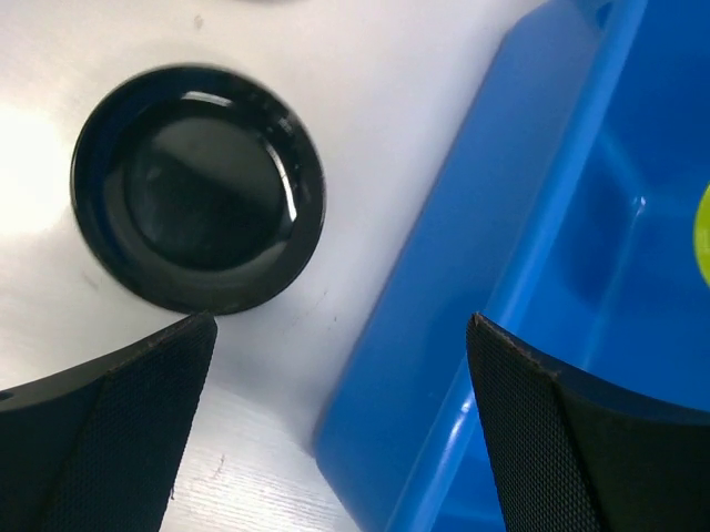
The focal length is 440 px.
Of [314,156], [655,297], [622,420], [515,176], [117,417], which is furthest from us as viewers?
[655,297]

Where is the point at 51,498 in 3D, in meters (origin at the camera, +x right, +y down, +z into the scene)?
(-0.050, 0.038, 0.071)

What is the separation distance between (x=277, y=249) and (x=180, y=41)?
138 mm

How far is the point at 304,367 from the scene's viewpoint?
0.32m

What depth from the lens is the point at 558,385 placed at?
0.276 ft

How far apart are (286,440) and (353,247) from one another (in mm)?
150

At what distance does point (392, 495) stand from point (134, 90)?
25.1cm

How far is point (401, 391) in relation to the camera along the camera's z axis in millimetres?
258

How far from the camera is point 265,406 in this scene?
1.003 ft

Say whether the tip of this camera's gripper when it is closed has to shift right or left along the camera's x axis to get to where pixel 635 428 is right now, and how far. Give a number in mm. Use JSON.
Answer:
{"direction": "right", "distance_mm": 43}

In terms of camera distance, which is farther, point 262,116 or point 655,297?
point 655,297

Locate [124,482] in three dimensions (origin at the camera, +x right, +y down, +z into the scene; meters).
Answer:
(-0.049, 0.045, 0.092)

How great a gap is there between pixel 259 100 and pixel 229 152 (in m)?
0.04

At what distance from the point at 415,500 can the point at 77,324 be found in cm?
20.2

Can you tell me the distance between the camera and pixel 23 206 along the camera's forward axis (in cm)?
22.4

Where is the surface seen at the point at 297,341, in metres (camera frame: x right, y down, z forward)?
(-0.041, 0.052, 0.315)

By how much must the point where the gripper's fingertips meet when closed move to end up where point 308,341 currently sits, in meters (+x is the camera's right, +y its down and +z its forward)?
(-0.028, 0.036, 0.171)

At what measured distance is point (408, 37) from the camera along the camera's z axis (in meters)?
0.35

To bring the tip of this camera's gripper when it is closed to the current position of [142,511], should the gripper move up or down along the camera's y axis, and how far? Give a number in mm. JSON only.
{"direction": "down", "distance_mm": 39}

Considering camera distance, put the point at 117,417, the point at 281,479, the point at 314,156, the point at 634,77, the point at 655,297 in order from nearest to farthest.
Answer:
the point at 117,417
the point at 314,156
the point at 281,479
the point at 634,77
the point at 655,297

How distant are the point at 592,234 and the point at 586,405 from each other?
1.638 feet

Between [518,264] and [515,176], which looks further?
[515,176]

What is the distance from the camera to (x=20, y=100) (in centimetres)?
22.0

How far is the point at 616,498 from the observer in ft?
0.21

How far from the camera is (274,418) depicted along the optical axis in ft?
1.02

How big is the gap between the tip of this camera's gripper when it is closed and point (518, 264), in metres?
0.12

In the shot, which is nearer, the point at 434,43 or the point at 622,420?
the point at 622,420
